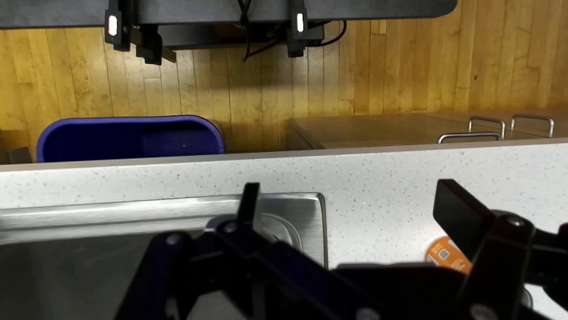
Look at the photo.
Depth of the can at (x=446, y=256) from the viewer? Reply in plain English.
Depth: 16.1 inches.
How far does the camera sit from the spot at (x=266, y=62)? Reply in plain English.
46.6 inches from the camera.
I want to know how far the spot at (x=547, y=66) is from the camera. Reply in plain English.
Roughly 52.0 inches.
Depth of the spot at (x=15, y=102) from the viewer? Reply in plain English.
Close to 44.6 inches.
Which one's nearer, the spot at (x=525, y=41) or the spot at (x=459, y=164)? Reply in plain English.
The spot at (x=459, y=164), by the look of it.
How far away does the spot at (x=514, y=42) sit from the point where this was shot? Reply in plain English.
Estimated at 50.5 inches.
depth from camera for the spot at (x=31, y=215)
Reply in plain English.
13.2 inches from the camera.
